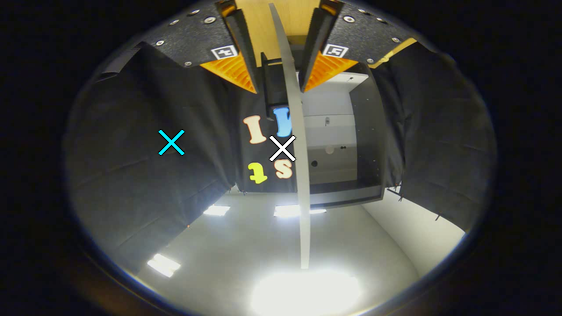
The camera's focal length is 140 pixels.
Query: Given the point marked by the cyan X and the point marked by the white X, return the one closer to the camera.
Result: point marked by the cyan X
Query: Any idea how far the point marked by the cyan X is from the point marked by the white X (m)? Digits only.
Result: 0.97
